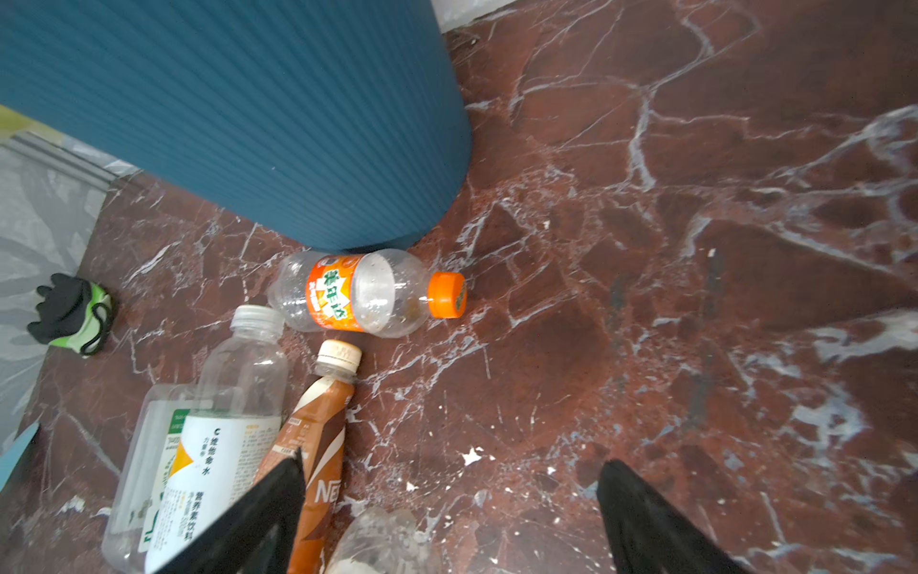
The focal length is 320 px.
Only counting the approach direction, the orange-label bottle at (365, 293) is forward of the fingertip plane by 13.6 cm.
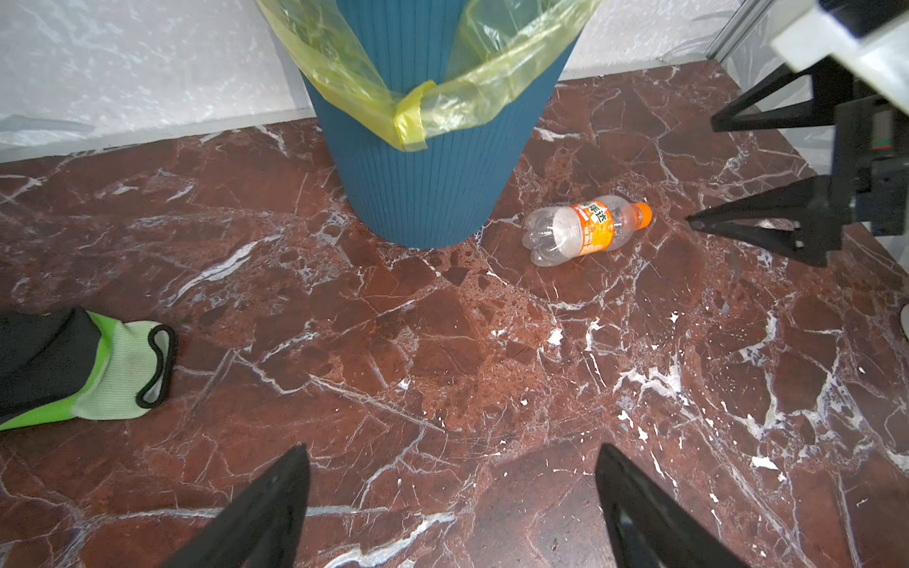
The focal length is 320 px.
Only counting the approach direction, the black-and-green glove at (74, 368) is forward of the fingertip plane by 16.0 cm.
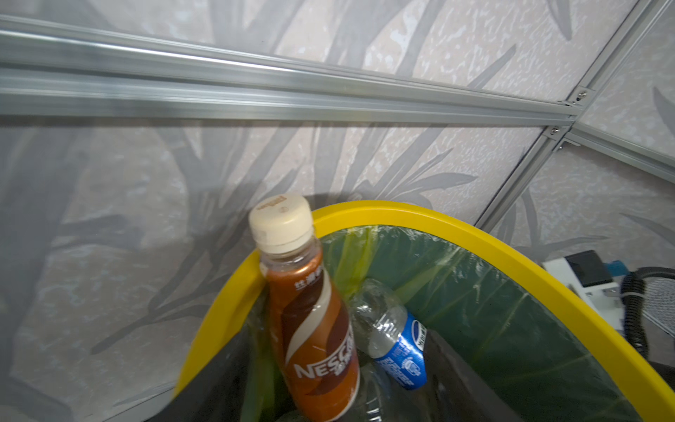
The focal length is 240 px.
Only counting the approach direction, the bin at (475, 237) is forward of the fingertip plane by 11.6 cm.
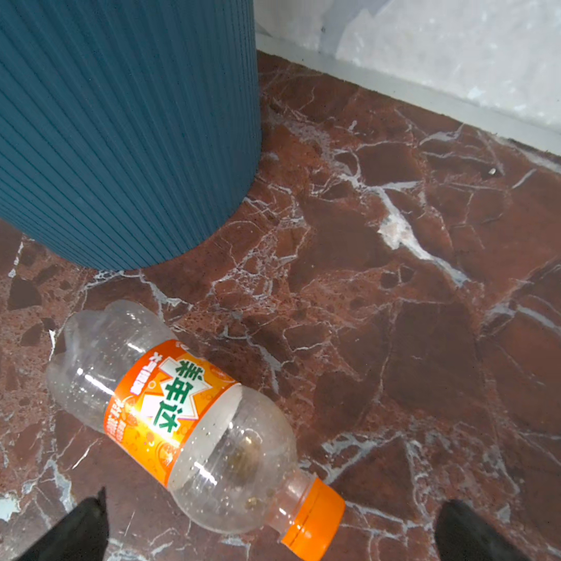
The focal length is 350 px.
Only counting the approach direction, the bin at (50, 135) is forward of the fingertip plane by 9.7 cm.
